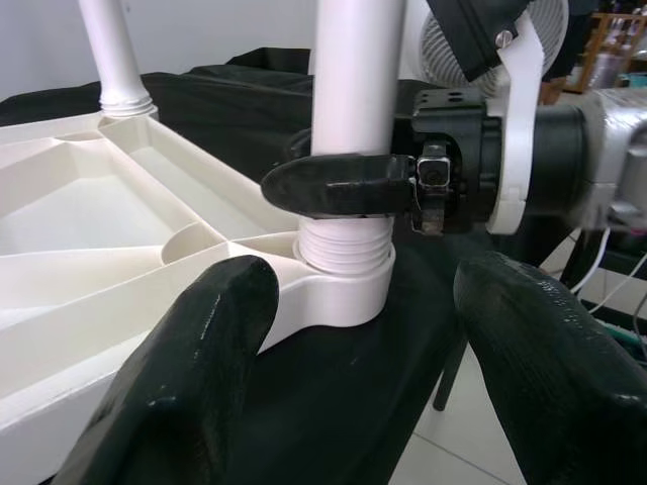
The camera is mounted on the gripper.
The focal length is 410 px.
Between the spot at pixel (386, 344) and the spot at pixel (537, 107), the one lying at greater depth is the spot at pixel (386, 344).
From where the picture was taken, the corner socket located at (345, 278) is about 20.6 centimetres away.
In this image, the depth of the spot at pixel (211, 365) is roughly 6.4 centimetres.
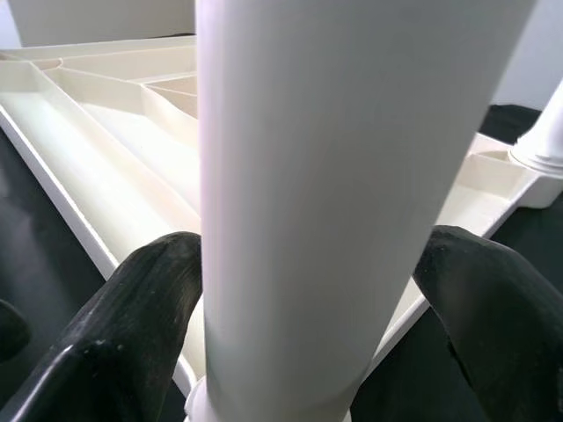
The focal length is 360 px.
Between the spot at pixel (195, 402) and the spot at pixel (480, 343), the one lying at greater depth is the spot at pixel (195, 402).
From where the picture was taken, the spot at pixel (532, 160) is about 25.5 centimetres away.
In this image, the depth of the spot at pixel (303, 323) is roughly 6.2 centimetres.
